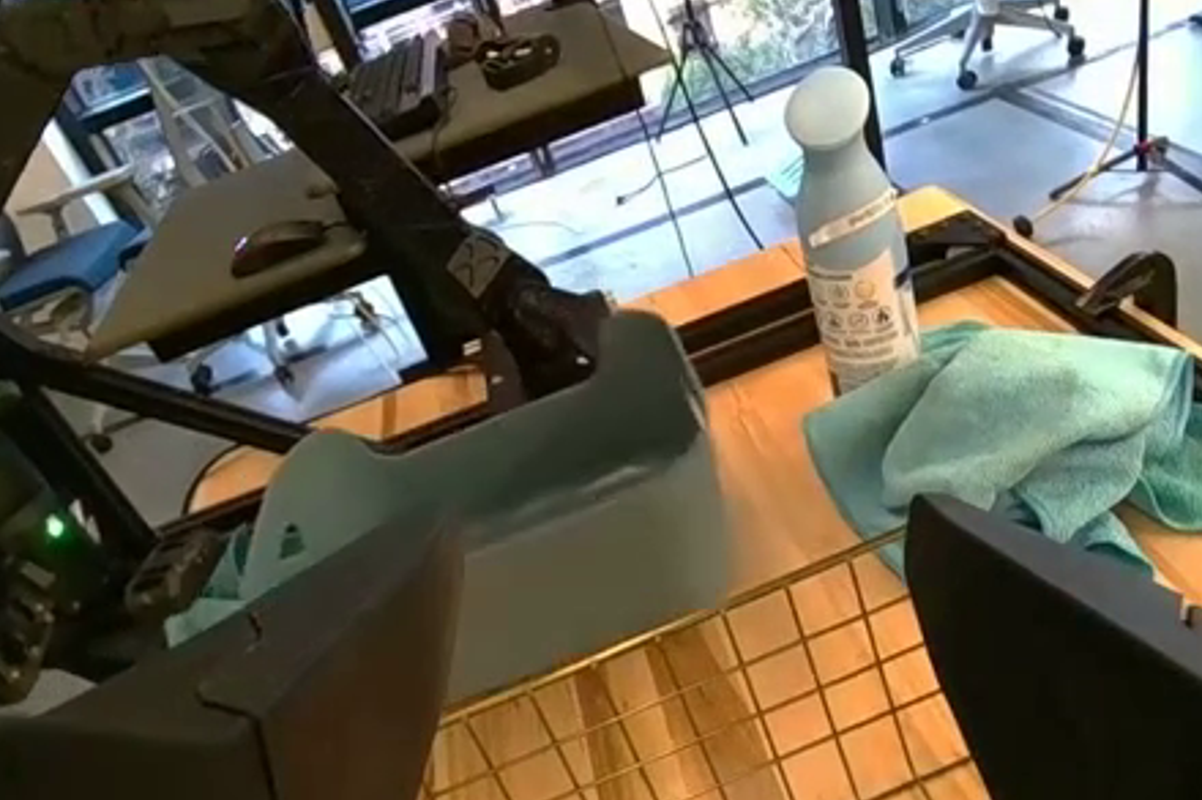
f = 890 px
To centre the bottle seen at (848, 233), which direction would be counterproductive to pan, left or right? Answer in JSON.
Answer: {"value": "left"}
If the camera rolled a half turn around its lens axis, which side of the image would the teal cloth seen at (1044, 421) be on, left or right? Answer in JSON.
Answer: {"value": "left"}
